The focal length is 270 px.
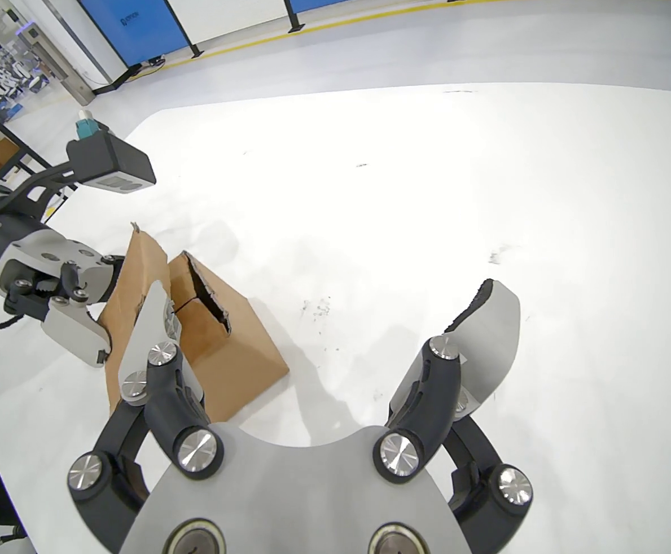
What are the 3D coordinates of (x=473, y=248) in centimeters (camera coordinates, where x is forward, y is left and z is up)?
(21.7, -10.3, 2.1)

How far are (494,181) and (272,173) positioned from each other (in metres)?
0.237

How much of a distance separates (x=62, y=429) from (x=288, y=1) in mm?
3020

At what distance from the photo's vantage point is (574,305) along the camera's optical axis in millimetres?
181

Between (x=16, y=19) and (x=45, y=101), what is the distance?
2.851ft

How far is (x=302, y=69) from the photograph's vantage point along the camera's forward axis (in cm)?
185.2

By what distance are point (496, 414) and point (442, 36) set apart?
2189 millimetres

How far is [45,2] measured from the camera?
2097 millimetres

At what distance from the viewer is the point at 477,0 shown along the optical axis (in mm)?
1764

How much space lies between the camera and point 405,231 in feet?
0.789

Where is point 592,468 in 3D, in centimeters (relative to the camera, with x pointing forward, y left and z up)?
(14.2, -12.9, -9.6)

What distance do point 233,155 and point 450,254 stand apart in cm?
31.9

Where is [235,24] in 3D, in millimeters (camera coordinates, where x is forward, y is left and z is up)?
(2314, 928, 2318)

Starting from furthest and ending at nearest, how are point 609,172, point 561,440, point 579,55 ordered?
point 579,55 → point 609,172 → point 561,440

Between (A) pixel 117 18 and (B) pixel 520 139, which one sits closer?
(B) pixel 520 139

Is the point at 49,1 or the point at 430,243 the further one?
the point at 49,1

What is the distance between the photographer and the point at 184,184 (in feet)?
1.213

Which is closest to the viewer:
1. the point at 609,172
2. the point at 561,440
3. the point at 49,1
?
the point at 561,440

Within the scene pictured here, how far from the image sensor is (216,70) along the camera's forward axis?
227.1 cm

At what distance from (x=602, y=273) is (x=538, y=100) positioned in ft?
0.658

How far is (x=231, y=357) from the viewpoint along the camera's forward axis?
15.5cm

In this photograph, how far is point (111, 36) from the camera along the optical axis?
2577mm

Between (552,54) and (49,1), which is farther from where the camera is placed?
(49,1)
